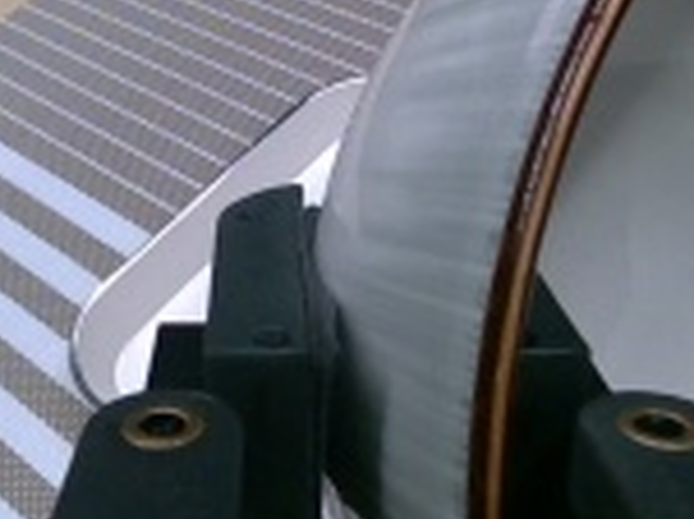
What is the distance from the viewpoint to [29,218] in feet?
1.096

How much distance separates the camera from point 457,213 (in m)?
0.073

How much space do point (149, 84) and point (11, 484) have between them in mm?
168

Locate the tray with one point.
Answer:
(199,282)

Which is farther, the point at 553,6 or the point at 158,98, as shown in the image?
the point at 158,98

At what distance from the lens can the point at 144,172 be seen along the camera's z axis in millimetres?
343

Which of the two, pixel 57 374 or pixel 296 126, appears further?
pixel 296 126

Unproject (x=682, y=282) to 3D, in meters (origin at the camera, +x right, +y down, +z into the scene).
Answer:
(0.050, 0.003, 0.154)

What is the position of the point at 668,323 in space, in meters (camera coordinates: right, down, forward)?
(0.048, 0.010, 0.156)

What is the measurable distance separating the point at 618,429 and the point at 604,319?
8.3 centimetres

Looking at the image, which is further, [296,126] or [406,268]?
[296,126]

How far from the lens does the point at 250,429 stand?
7.8 cm

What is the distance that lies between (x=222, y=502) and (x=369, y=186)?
3.3 centimetres

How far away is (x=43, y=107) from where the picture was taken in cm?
37.2

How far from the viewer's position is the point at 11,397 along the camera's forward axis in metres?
0.285

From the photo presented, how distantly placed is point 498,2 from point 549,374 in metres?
0.029

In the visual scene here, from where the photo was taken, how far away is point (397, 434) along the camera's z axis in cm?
7.8

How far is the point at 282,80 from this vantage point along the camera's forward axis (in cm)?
36.8
